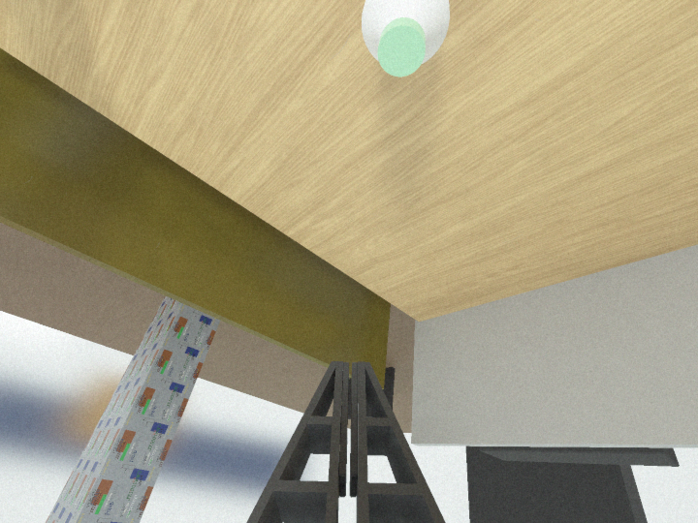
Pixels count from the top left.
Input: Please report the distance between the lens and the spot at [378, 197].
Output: About 518 millimetres.
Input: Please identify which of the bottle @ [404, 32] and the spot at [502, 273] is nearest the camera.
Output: The bottle @ [404, 32].
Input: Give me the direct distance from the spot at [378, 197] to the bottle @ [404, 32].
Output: About 315 millimetres.
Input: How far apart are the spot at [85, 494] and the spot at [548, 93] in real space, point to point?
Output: About 1771 millimetres.
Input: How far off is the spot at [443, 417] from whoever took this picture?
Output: About 659 millimetres.
